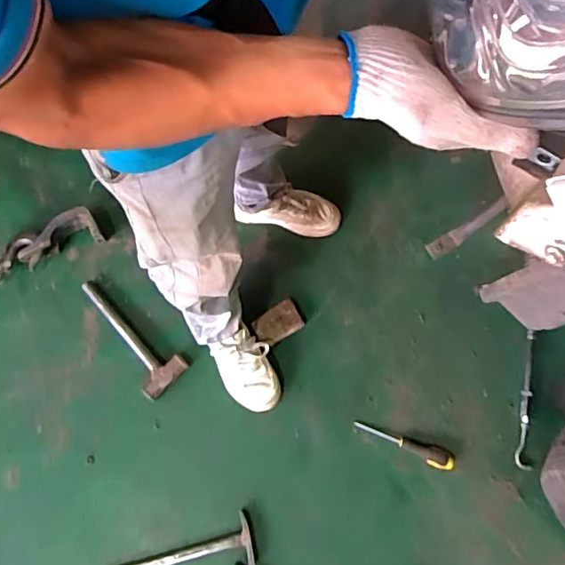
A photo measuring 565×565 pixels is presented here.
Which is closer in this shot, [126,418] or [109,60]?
[109,60]

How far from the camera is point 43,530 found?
1.085 metres

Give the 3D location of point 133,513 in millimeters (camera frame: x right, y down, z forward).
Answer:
(-303, 462, 1105)

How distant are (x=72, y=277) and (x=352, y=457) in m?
0.770

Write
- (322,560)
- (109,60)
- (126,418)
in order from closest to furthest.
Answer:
(109,60), (322,560), (126,418)

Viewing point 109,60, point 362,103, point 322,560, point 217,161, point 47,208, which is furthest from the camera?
point 47,208

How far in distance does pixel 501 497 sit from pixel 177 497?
2.139 ft

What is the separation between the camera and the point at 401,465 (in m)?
1.135

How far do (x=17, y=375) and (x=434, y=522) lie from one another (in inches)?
37.06

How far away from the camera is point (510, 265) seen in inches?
49.66

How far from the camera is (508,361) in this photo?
1.180 meters

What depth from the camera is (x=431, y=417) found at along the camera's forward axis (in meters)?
1.154

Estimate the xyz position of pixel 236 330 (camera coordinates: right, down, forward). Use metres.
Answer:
(-0.095, 0.094, 1.089)

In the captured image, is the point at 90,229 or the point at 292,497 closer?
the point at 292,497

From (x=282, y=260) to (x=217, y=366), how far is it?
0.956 feet

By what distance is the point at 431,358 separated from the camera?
119.7 centimetres

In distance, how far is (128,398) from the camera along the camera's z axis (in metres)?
1.190

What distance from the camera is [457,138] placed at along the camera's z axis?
36.1 centimetres

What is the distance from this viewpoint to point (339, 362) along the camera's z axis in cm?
120.3

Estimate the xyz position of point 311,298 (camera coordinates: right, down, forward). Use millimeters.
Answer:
(65, 33, 1248)

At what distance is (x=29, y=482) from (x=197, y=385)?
39.1 cm

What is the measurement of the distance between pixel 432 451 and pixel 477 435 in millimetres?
105

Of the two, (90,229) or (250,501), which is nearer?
(250,501)
